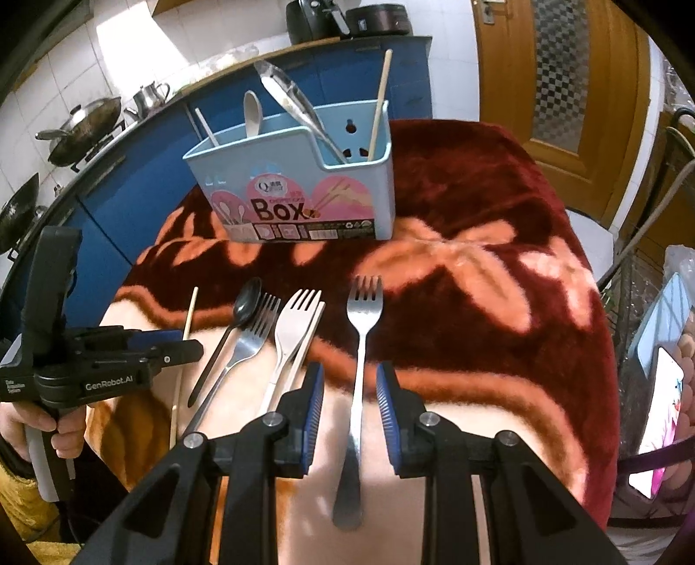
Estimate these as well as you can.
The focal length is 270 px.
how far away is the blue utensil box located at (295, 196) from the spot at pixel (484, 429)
About 8.5 in.

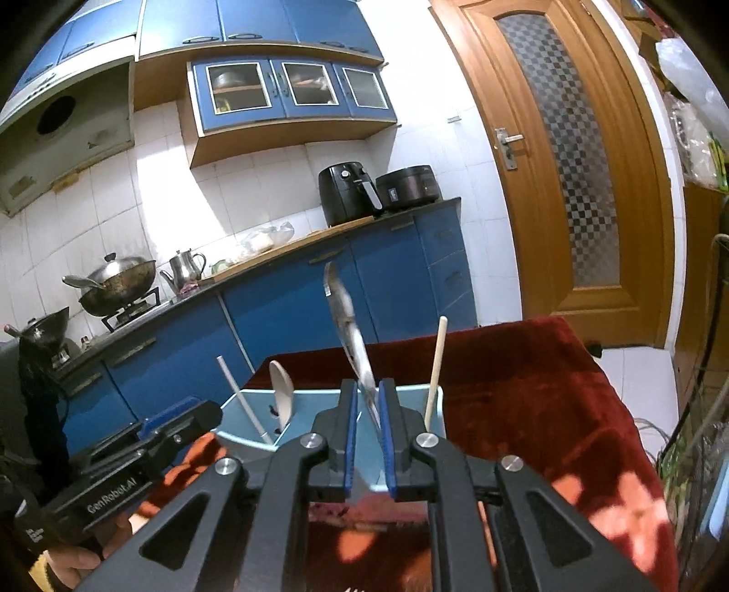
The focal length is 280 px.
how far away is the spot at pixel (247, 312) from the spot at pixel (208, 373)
About 7.9 in.

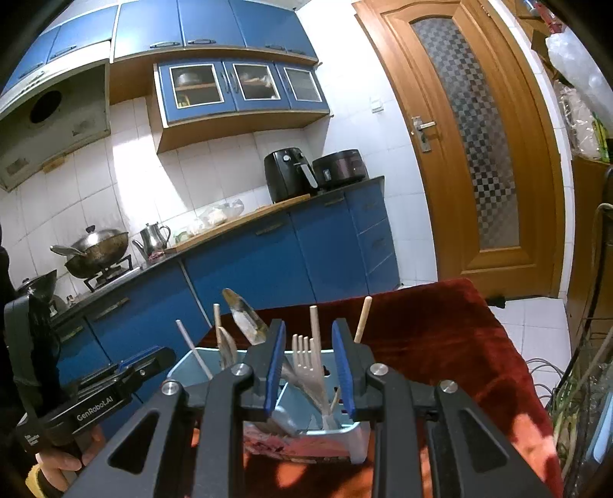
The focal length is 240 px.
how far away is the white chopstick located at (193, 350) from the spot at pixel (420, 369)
About 10.8 in.

